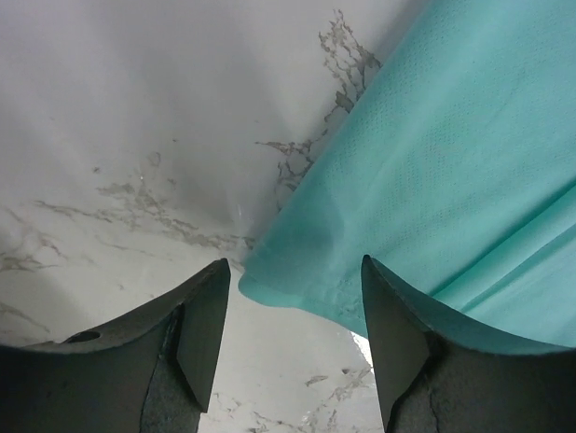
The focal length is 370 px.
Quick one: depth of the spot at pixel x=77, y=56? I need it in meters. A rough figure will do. I'd say 0.13 meters.
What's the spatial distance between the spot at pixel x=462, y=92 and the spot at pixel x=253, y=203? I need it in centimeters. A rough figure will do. Looks like 10 centimeters.
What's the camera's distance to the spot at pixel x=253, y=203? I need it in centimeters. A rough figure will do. Maybe 16 centimeters.
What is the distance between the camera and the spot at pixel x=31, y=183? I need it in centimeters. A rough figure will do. About 16 centimeters from the camera.
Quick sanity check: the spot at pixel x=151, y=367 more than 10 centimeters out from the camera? Nope
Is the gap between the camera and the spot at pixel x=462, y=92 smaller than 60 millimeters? Nope
